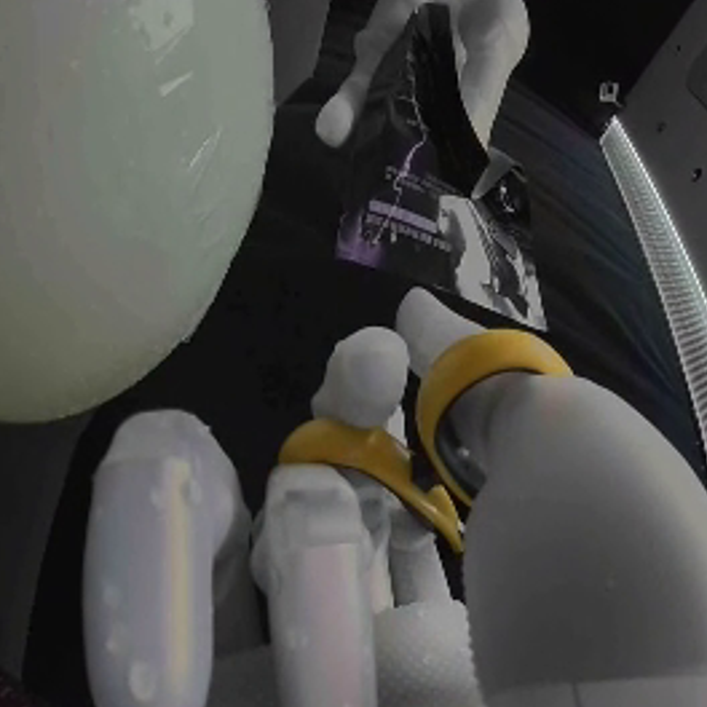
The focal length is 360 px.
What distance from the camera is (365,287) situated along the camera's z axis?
823 millimetres

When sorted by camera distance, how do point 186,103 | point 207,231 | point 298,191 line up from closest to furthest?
point 186,103
point 207,231
point 298,191

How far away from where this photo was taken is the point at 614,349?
1.07 metres

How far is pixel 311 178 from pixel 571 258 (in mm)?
998

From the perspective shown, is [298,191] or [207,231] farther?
[298,191]

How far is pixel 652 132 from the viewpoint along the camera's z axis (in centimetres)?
169.0

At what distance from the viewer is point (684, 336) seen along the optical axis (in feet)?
4.02

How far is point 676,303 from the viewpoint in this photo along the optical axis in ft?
4.30

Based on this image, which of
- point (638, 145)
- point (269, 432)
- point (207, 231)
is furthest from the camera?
point (638, 145)

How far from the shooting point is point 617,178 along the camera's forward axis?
195.0 cm

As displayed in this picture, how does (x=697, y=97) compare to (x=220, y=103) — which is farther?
(x=697, y=97)

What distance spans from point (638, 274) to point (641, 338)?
1.490 ft

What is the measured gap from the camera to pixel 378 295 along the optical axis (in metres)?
0.82

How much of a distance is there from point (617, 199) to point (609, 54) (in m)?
0.96

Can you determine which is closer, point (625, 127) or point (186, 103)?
point (186, 103)

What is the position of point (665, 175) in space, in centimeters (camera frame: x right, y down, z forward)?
(174.5, -95.9, 153.3)

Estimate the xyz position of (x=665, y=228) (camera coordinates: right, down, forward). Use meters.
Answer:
(1.643, -0.642, 1.461)

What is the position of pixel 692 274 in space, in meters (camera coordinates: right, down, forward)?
(1.606, -0.399, 1.242)

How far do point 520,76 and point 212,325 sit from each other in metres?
2.52

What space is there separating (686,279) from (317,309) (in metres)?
1.77

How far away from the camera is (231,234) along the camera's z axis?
0.392 ft

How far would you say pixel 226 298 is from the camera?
0.71m

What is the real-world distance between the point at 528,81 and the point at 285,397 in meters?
2.58
